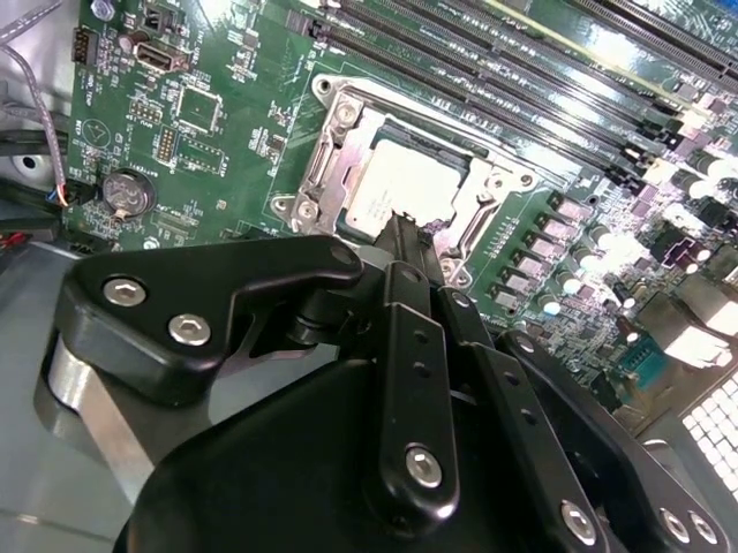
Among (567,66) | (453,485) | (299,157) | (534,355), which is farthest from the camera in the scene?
(299,157)

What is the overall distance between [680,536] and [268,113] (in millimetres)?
184

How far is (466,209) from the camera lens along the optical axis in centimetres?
19.9

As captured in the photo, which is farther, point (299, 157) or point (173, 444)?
point (299, 157)

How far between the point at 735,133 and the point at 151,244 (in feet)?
0.862

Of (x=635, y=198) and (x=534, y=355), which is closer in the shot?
(x=534, y=355)

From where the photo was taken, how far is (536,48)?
170mm

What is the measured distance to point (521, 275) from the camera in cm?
21.5

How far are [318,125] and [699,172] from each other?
0.527 ft

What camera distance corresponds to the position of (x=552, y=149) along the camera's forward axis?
187 mm

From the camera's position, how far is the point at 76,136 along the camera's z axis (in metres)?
0.198

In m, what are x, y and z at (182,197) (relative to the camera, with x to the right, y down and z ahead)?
(-0.085, -0.035, 0.210)

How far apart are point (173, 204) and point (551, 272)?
18.2 centimetres

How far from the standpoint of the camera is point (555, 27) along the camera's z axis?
6.56 inches

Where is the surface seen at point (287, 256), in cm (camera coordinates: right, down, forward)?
(-1.8, -0.4, 10.2)

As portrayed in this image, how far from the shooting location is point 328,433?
0.070 meters

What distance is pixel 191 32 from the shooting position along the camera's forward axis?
0.175 m

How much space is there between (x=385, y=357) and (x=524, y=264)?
0.146 m

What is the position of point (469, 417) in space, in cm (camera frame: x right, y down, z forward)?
(2.0, 2.8, 8.8)

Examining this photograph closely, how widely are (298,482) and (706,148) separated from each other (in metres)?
0.212

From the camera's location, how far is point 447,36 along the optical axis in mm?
168

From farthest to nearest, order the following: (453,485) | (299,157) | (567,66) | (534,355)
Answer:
(299,157), (567,66), (534,355), (453,485)
